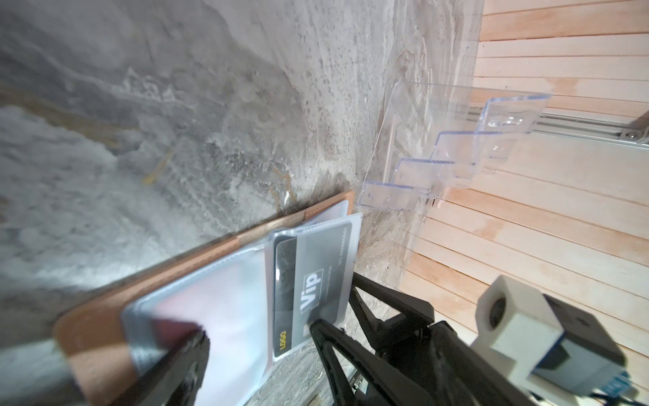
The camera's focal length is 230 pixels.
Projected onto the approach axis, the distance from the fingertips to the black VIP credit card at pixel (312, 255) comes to 2 in.
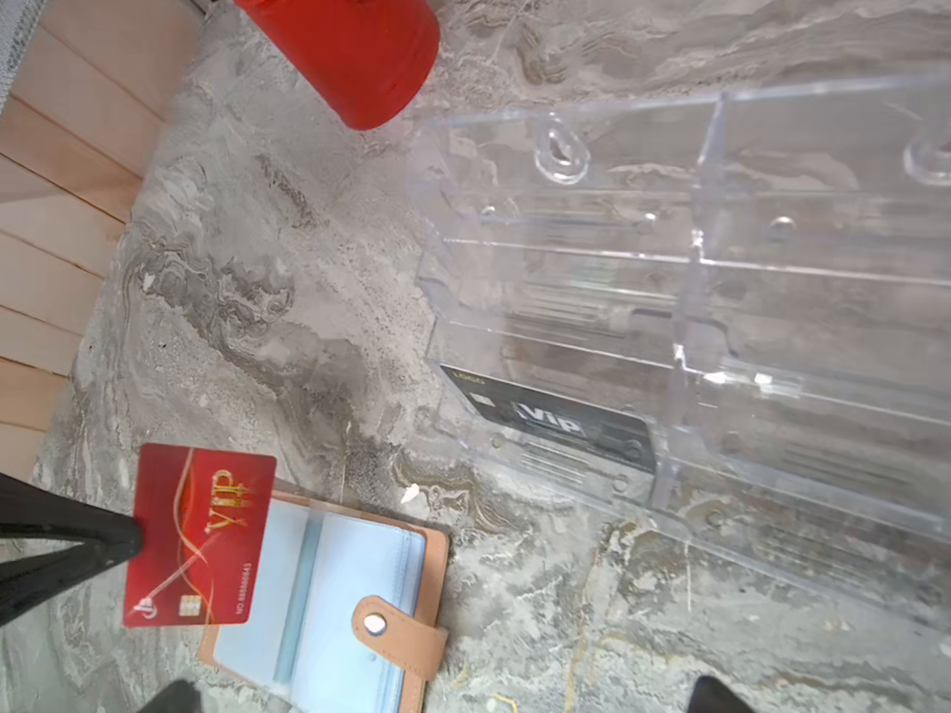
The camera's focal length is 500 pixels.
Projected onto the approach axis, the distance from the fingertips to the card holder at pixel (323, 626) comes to 5 in.
